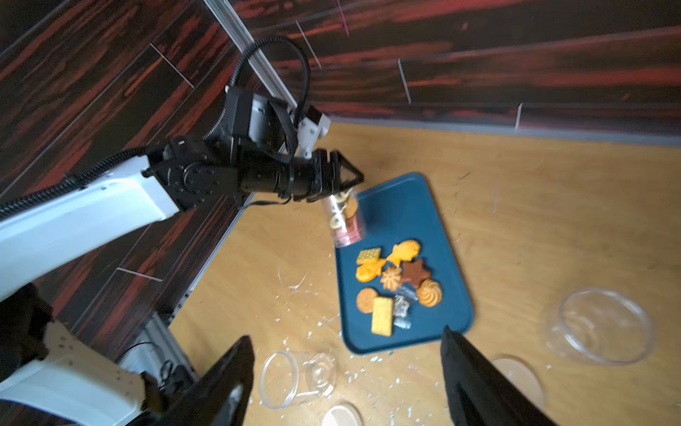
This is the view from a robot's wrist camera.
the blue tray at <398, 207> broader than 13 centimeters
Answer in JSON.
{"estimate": true}

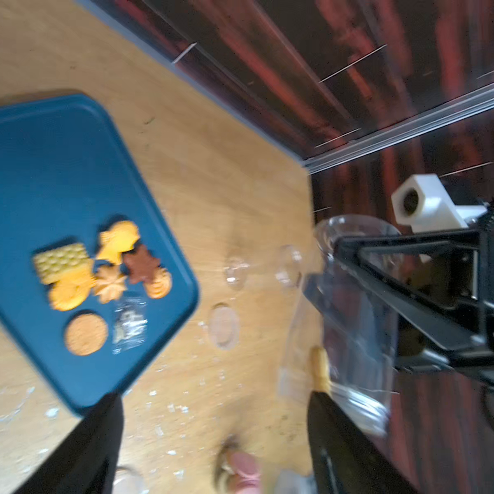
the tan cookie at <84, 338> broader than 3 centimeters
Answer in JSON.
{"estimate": true}

